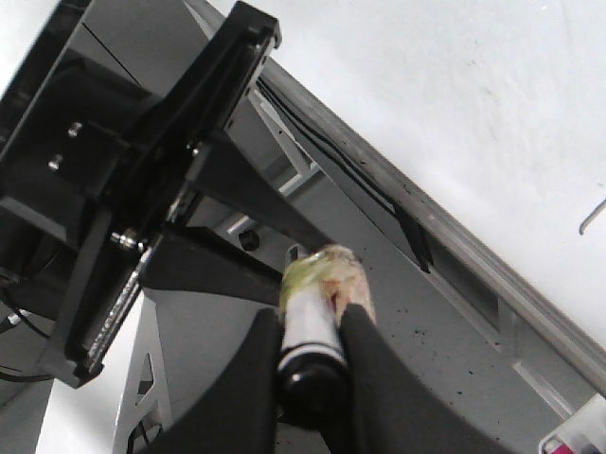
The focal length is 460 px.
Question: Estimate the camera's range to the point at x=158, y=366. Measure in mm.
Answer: ~536 mm

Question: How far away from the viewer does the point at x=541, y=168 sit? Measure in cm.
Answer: ~24.0 cm

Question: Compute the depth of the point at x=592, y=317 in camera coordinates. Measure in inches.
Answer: ~9.2 in

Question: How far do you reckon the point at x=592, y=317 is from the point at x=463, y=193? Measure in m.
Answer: ~0.094 m

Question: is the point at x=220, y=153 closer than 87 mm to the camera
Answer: no

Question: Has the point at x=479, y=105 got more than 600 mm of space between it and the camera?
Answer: no

